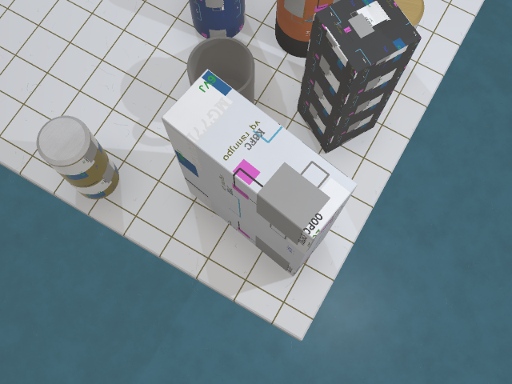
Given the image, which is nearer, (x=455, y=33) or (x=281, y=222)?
(x=281, y=222)

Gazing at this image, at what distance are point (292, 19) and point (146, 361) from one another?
945 millimetres

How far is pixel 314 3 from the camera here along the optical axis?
615 millimetres

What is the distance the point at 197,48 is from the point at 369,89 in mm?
197

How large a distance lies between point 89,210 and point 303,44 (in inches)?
13.01

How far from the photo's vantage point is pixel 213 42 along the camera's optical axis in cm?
63.0

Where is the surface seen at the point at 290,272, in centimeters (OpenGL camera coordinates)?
(3.9, -9.2, -64.1)

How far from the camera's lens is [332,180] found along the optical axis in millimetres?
448

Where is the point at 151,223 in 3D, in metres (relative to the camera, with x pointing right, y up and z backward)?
(-0.124, -0.037, -0.668)

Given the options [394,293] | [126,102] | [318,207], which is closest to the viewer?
[318,207]

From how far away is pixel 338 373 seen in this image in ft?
4.325

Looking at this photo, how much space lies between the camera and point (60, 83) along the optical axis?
2.352 feet

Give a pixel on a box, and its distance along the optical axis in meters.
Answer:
(255,172), 0.449 meters

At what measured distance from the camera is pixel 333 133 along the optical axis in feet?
2.059

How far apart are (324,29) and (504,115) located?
1163 mm

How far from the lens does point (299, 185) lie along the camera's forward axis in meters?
0.447

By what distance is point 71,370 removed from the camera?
4.321 feet
